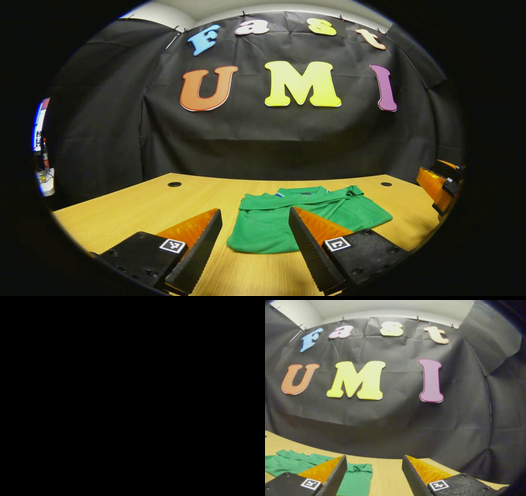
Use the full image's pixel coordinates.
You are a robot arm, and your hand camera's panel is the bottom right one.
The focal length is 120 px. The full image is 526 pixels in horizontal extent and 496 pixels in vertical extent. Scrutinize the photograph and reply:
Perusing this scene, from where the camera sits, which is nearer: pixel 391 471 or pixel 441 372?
pixel 391 471

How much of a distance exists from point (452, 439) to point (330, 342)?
1194 mm

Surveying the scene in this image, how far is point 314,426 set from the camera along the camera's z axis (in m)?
0.493

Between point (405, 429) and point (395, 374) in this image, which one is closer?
point (405, 429)

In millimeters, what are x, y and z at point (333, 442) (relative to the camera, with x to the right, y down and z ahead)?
(-325, 265, 494)

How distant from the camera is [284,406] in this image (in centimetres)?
47.5

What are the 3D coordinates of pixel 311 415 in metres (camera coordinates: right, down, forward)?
(-0.474, 0.107, 0.505)

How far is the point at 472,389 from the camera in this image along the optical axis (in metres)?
0.642

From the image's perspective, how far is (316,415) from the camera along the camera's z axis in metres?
0.513

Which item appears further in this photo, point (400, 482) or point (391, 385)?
point (391, 385)

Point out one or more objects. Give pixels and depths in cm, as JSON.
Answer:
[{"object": "shirt", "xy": [356, 483], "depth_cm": 22.3}]

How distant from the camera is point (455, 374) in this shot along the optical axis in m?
0.671

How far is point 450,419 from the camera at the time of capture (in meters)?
0.590

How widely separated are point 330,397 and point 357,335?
2.030ft

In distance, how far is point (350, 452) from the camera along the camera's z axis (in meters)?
0.498

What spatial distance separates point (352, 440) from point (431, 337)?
3.351ft

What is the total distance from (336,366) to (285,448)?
2.142ft

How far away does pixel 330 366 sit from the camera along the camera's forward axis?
66.4 centimetres
